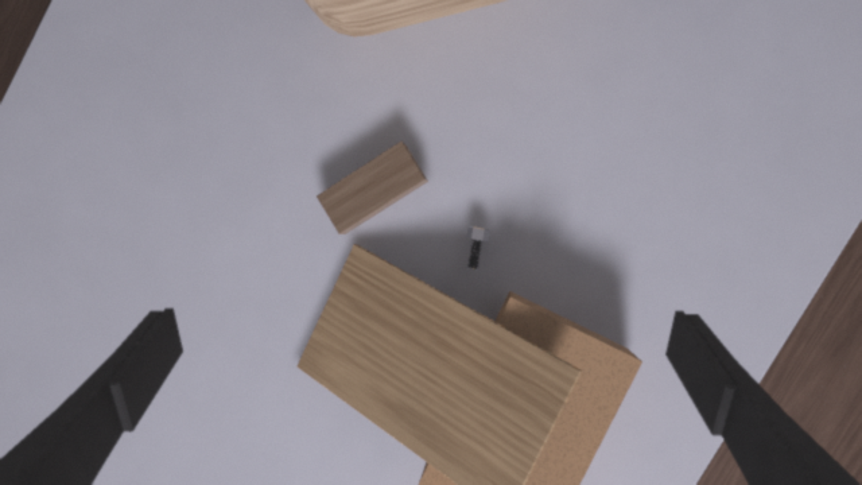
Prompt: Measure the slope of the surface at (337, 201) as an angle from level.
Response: 0°

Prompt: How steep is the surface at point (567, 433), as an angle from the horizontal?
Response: 0°

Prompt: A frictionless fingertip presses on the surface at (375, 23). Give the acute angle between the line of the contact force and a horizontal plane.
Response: 0°

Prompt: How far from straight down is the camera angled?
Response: 7°

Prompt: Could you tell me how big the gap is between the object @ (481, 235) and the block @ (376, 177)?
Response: 4 centimetres

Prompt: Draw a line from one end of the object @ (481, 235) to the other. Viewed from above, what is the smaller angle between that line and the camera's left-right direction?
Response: 81°

